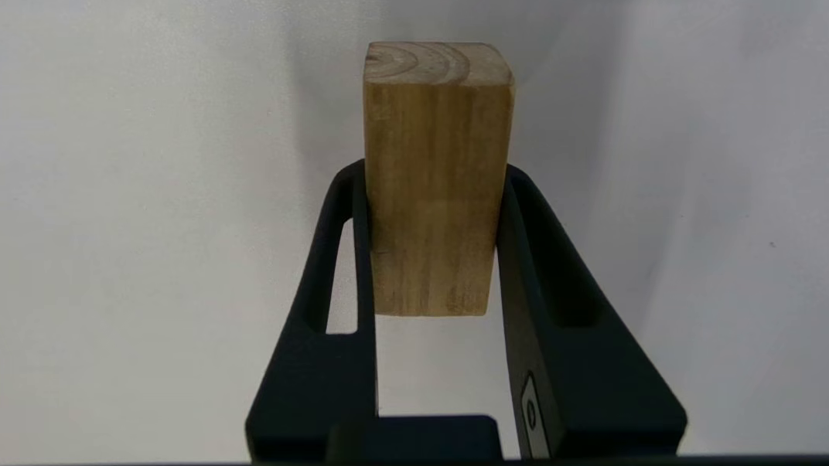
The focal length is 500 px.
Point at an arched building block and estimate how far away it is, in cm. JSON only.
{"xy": [438, 176], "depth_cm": 10.2}
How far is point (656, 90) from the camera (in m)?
0.133
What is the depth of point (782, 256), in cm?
15.9
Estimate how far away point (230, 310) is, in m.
0.171
